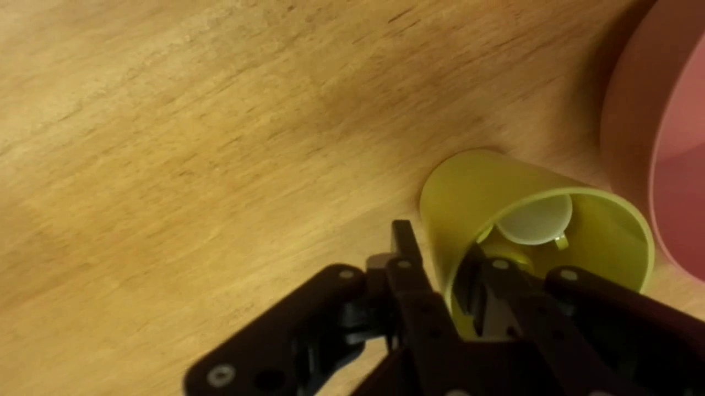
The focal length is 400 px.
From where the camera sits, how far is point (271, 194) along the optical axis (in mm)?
208

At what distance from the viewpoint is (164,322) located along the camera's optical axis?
23.2cm

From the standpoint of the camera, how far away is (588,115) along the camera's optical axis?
0.214 meters

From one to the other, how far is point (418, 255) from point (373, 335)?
0.031 m

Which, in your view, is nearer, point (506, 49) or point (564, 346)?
point (564, 346)

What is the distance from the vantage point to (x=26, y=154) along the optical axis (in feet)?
0.600

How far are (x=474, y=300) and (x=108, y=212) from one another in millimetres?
177

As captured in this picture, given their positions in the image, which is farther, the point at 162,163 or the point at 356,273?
the point at 162,163

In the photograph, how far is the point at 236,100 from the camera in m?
0.186

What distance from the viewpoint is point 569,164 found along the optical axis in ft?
0.738

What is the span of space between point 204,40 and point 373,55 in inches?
2.92

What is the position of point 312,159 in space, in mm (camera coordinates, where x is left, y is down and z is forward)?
(21, -21, 203)

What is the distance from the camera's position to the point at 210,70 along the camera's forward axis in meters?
0.179

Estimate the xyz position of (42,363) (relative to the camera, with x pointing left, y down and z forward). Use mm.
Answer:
(179, 94, 232)

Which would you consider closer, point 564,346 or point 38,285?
point 564,346

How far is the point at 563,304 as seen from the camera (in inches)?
4.51

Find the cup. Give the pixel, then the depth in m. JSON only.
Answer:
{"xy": [468, 190], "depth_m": 0.171}

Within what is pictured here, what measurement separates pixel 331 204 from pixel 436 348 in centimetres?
13.9
